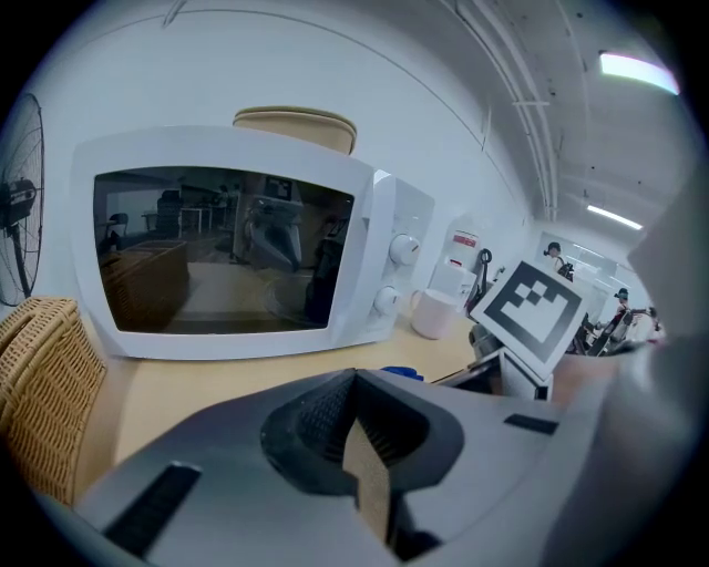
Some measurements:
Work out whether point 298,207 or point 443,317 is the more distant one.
point 443,317
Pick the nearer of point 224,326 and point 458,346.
point 224,326
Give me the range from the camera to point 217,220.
11.7 cm
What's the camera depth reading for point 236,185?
11.1 cm
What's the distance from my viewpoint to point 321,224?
16.2 cm
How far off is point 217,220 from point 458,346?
47.4 cm
